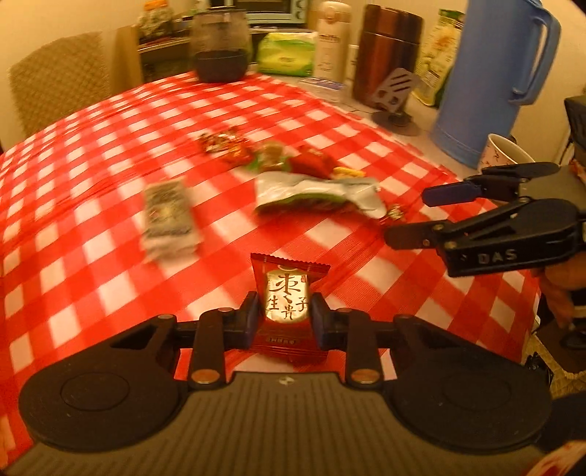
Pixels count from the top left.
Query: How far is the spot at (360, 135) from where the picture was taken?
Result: Around 35.2 centimetres
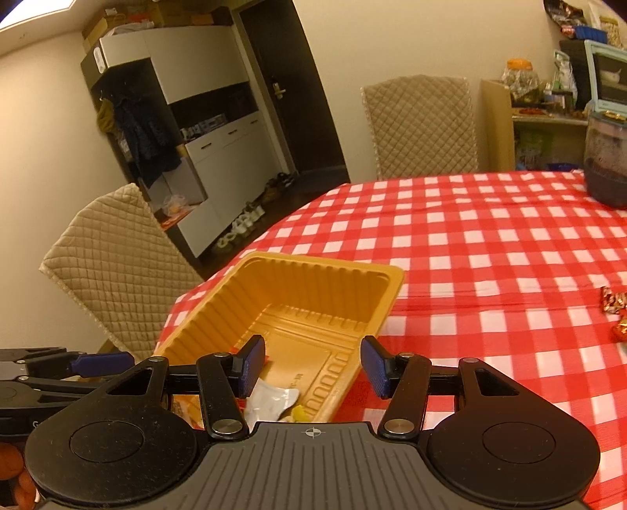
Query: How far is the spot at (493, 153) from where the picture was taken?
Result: Around 103.5 centimetres
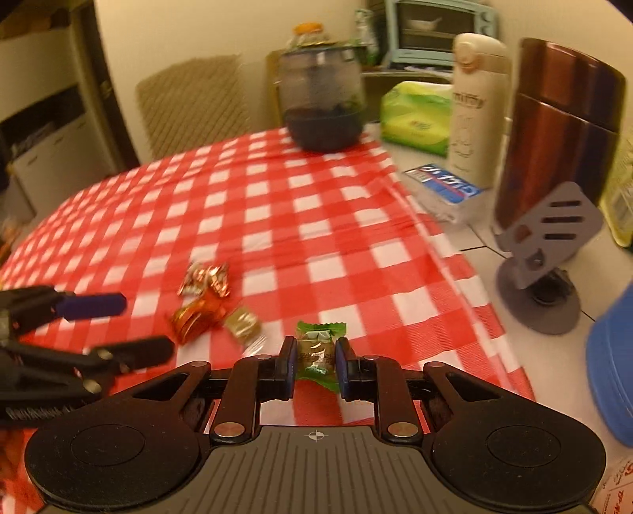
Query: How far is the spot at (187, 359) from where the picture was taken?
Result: Around 19.6 centimetres
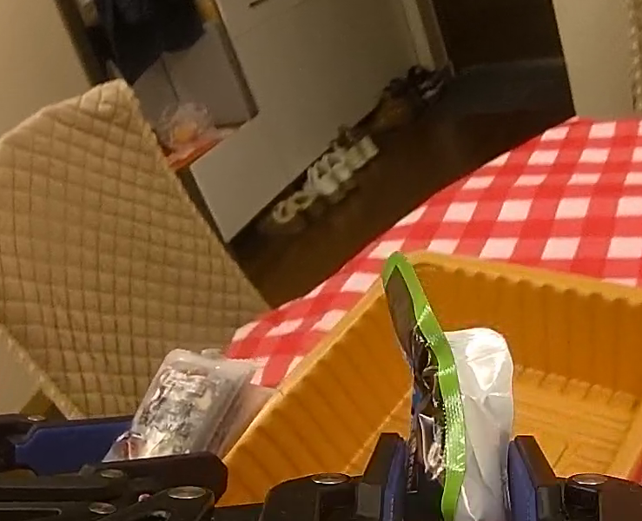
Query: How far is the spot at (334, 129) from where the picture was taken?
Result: Around 279.4 centimetres
